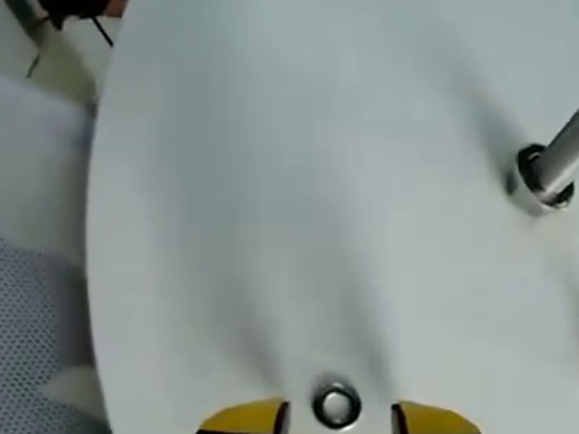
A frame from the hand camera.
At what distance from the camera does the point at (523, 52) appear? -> 17.9 centimetres
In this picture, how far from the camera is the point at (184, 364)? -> 12.7 centimetres
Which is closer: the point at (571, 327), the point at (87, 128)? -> the point at (571, 327)
